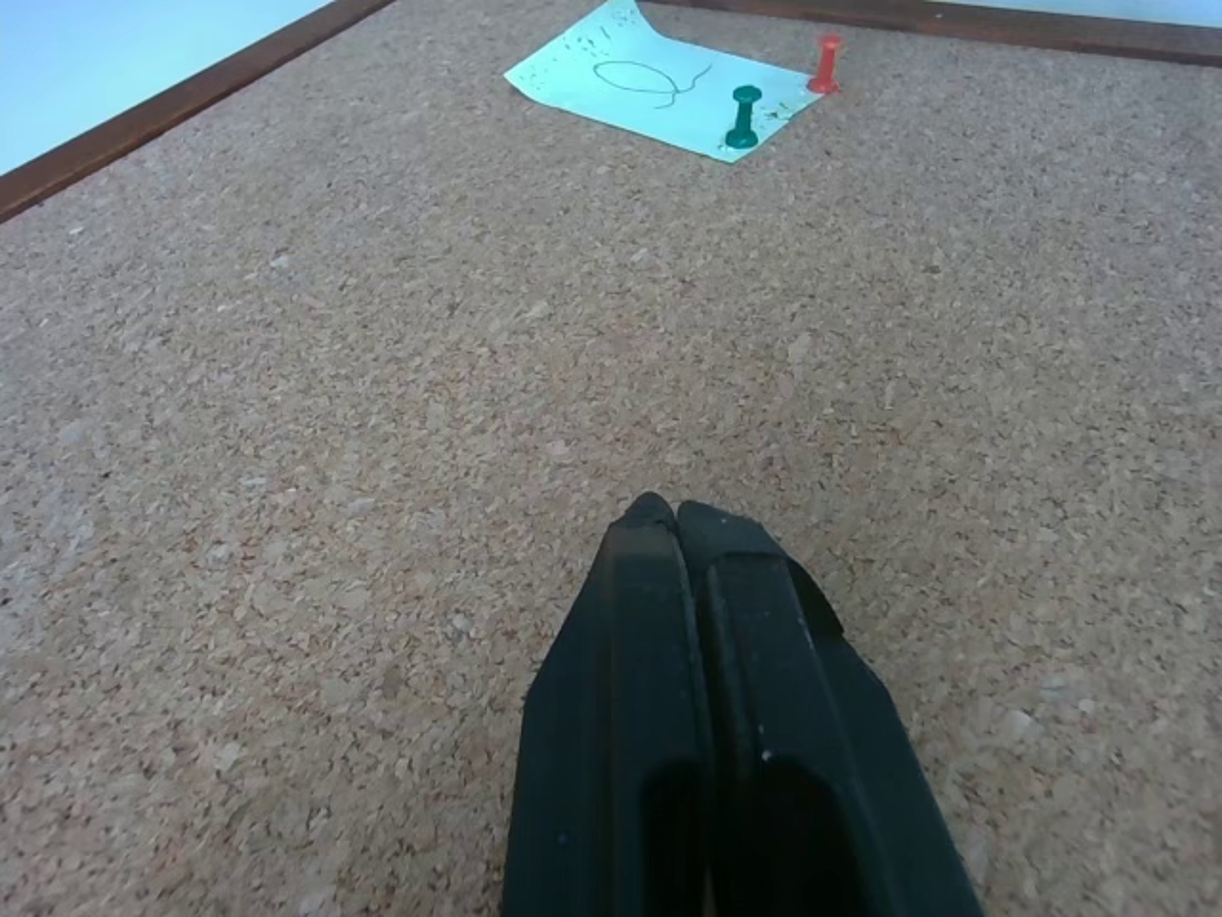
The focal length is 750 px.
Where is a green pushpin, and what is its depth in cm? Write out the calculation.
Location: (743, 119)
Endpoints: (741, 150), (744, 87)
Size in pixels = √((744 − 741)² + (150 − 87)²) = 63 px
Actual size ≈ 1.4 cm
Distance = focal length × actual size ÷ size in pixels = 750 × 1.4 ÷ 63 = 16.7 cm
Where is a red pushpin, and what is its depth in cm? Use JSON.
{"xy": [825, 65], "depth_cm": 19.2}
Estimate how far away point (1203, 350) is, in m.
0.13
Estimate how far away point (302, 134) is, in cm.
20.1
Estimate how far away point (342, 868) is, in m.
0.08
